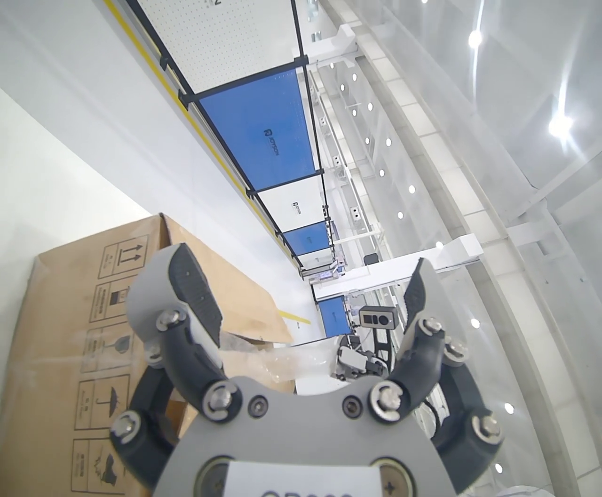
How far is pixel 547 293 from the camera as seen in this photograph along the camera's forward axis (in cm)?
473.4

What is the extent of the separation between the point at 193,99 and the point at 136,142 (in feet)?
3.405

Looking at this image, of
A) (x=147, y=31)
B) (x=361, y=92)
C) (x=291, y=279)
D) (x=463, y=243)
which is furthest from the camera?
(x=361, y=92)

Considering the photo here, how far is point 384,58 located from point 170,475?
29.117 feet

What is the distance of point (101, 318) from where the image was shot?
172 mm

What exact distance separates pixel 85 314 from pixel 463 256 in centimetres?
752.3

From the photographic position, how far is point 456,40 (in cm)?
414.5

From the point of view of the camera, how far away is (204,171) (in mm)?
2095

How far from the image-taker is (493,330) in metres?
5.927

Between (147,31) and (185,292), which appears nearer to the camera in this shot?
(185,292)

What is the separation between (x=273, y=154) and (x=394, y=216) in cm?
630.5

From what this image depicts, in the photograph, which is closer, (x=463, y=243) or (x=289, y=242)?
(x=289, y=242)

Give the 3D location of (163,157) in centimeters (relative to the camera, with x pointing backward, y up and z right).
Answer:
(-151.2, 63.3, -99.2)

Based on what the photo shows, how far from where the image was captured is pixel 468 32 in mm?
3803

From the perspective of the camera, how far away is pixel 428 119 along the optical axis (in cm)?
609.8

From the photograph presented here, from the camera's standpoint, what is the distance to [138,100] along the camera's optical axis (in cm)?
137.9

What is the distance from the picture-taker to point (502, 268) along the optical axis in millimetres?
5504

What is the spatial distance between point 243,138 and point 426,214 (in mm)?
6345

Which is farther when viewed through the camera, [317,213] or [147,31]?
[317,213]

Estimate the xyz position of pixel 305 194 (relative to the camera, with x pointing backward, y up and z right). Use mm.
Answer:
(-3654, 883, -16)

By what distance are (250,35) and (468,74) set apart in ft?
16.501

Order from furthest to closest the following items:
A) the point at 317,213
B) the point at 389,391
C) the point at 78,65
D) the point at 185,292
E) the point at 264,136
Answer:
the point at 317,213
the point at 264,136
the point at 78,65
the point at 185,292
the point at 389,391

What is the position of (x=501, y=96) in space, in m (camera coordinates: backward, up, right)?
(-3.902, 2.886, 3.661)
